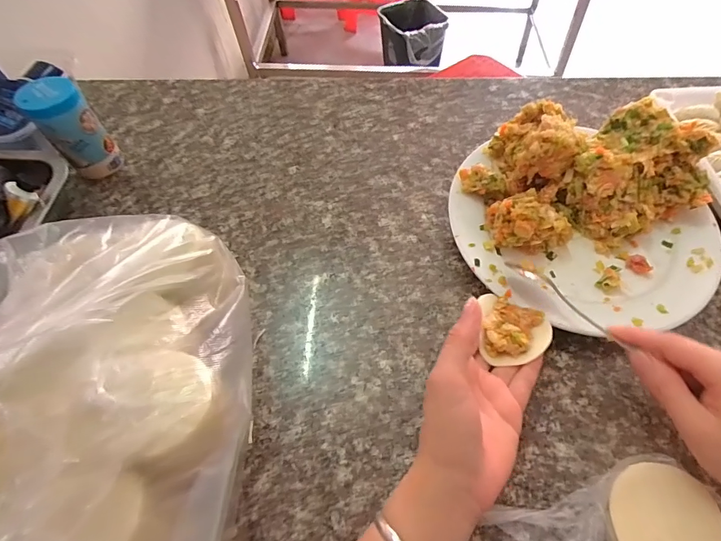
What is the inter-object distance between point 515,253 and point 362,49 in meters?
1.989

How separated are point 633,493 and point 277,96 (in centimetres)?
53.9

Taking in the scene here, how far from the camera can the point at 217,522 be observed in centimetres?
24.4

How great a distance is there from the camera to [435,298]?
36.8cm

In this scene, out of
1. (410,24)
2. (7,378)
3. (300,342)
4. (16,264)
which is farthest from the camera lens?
(410,24)

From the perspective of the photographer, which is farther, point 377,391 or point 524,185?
point 524,185

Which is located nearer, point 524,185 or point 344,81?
point 524,185

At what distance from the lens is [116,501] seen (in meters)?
0.234

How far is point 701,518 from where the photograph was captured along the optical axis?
0.244 meters

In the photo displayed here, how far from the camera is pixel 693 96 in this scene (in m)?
0.426

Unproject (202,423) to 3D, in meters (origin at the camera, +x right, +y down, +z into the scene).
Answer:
(-0.093, 0.092, 0.260)

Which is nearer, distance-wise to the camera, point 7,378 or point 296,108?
point 7,378

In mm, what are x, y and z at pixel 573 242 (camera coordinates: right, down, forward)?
(204, -27, 373)

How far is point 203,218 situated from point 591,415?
39.9 centimetres

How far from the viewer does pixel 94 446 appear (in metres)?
0.249

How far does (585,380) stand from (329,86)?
45.4cm

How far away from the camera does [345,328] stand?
14.17 inches

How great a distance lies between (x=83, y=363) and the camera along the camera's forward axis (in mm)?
255

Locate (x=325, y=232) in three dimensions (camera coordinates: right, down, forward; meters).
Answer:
(-0.033, -0.038, 0.417)

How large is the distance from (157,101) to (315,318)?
373mm

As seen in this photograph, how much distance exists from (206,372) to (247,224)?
189 millimetres

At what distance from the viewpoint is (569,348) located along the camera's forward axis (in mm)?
332

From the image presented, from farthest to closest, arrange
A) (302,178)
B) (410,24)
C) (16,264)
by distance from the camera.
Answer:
(410,24), (302,178), (16,264)
